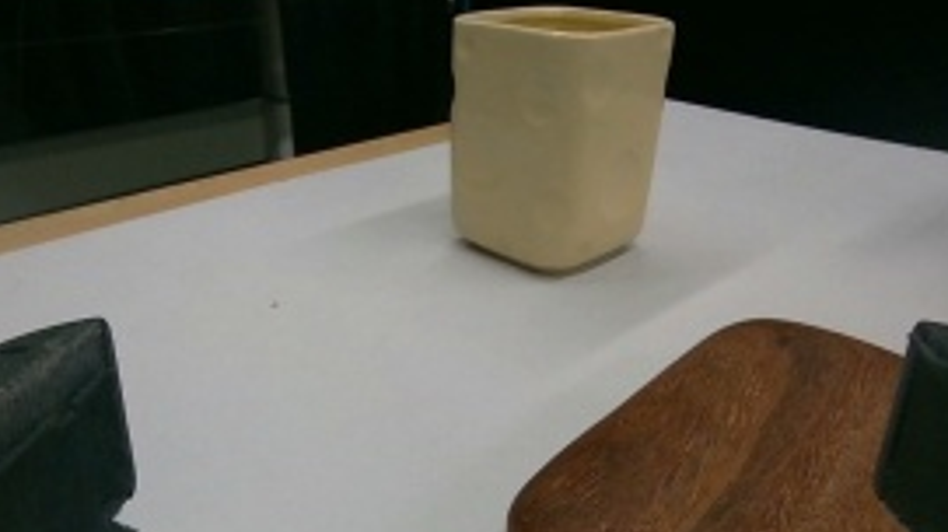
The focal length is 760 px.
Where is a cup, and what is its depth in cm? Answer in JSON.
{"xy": [557, 68], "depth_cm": 31.8}
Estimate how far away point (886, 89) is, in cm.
67.0
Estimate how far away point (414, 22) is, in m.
2.110
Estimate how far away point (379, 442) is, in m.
0.256
